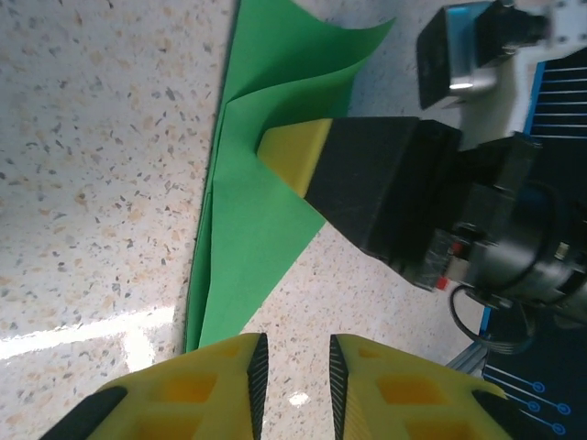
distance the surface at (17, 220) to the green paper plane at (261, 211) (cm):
10
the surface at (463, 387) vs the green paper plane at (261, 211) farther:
green paper plane at (261, 211)
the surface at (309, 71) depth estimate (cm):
19
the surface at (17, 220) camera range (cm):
11
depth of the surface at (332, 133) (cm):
15
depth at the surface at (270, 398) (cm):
22
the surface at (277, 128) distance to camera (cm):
17
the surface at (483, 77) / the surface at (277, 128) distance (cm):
9
